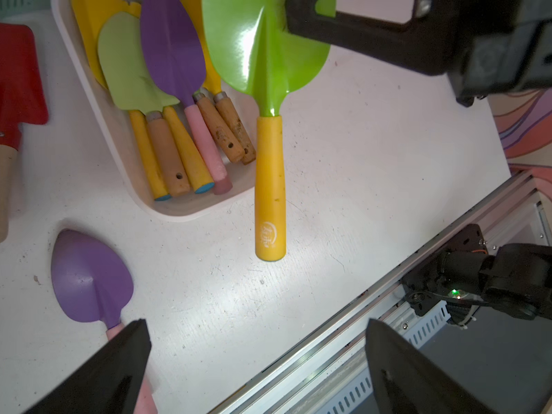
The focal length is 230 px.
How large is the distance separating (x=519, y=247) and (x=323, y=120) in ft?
1.004

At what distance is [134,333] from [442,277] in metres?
0.481

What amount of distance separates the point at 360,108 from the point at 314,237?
0.691 feet

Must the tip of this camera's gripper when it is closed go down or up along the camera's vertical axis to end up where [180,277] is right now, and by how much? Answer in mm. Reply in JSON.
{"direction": "down", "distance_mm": 33}

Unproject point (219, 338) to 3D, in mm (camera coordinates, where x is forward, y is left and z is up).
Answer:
(299, 74, -161)

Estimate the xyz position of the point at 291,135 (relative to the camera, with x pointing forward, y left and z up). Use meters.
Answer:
(0.339, -0.021, 0.097)

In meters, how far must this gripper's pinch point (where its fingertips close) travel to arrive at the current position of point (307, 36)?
0.137

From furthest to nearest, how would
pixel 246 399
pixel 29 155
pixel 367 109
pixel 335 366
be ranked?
pixel 367 109 > pixel 335 366 > pixel 246 399 > pixel 29 155

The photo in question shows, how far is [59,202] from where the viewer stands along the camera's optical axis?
0.767 ft

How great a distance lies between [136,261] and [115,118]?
0.153 metres

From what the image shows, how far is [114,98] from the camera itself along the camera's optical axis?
0.732ft

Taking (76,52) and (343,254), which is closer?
(76,52)

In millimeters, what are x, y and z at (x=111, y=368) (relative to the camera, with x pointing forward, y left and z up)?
(68, 52, -47)

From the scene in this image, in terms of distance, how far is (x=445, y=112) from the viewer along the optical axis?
0.458 metres

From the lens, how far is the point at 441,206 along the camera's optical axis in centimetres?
45.1

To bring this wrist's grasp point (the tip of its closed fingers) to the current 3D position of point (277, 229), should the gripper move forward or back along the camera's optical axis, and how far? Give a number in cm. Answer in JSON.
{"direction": "forward", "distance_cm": 7.1}

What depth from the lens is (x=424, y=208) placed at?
43.6cm

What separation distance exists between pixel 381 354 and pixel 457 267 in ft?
1.330

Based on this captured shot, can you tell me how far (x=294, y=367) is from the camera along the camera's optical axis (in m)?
0.339

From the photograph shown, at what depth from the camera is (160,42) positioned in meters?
0.228

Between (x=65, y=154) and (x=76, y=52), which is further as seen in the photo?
(x=65, y=154)

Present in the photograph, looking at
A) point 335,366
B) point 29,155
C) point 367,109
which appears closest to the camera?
point 29,155

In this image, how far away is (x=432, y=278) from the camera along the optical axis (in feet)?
1.373

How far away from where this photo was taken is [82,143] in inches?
9.51

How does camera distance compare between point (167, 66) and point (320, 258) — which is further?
point (320, 258)

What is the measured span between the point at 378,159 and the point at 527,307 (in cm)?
25.1

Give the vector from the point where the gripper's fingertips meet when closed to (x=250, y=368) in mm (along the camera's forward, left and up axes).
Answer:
(219, 27, -155)
